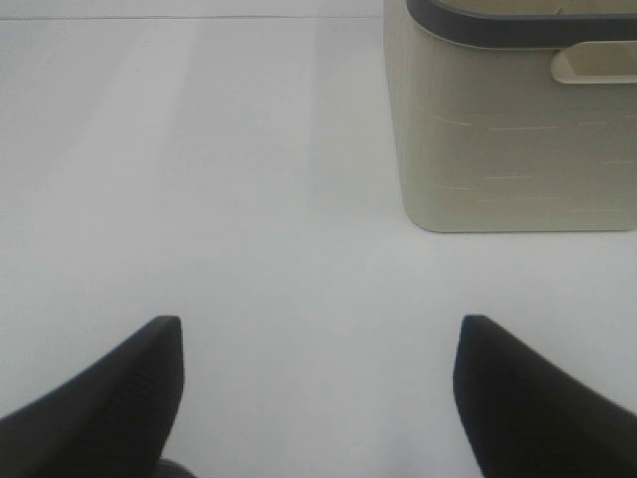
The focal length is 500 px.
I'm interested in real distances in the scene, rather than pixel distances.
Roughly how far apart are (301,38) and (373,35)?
83 millimetres

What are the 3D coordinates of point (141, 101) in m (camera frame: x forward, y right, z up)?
(0.492, -0.174, 0.119)

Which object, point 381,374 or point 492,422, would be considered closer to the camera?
point 492,422

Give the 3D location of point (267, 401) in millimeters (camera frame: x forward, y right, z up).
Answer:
(313, -32, -113)

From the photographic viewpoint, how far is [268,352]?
13.14 inches

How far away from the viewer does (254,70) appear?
20.72 inches

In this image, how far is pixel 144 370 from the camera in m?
0.10

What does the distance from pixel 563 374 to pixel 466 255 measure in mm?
303

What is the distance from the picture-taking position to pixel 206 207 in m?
0.41

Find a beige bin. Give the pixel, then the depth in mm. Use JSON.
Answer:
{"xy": [517, 129], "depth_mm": 309}

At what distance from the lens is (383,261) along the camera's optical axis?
0.38 meters

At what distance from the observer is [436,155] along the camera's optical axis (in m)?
0.34

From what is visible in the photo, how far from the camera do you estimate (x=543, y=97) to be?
289mm

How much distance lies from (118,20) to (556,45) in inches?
19.61

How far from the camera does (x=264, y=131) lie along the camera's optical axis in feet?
1.54

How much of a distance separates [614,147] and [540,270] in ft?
0.34

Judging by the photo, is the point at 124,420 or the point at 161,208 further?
the point at 161,208

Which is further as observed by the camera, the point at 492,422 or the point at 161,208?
the point at 161,208
